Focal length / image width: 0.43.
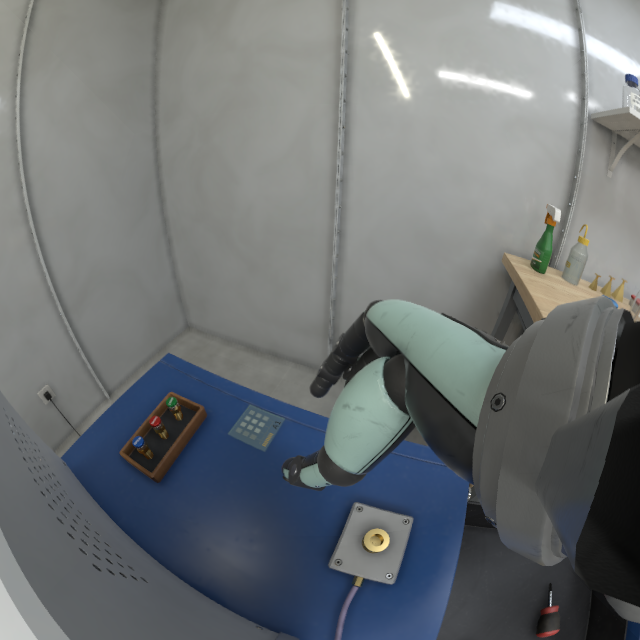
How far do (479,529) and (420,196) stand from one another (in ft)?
3.219

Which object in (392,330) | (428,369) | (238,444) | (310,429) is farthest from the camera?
(310,429)

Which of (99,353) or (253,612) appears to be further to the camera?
(99,353)

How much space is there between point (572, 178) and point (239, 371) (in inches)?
72.40

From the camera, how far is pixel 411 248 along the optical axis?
3.289ft

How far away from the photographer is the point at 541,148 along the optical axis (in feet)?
1.946

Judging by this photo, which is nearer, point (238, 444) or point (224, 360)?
point (238, 444)

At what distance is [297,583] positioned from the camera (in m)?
0.158

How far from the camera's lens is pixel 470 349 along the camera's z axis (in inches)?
2.66

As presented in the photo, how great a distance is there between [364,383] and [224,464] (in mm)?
244

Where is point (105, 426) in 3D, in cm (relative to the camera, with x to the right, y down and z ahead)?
(-28.5, 14.1, 26.8)

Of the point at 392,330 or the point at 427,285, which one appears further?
the point at 427,285

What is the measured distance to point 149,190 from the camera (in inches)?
48.58

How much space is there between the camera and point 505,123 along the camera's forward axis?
60.9cm

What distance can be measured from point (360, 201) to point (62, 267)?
1384mm

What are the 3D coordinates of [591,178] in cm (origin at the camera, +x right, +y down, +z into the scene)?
(97.6, -50.9, 54.2)

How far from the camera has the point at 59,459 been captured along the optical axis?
0.179m

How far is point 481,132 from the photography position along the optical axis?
0.666 meters

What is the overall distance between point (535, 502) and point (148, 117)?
1799mm

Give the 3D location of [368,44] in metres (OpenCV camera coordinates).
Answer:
(0.173, -0.982, 0.616)

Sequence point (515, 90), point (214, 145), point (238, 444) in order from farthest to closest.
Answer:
point (214, 145) > point (515, 90) > point (238, 444)

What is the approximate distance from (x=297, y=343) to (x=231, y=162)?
3.275 feet

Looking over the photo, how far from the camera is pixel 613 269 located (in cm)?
64.2
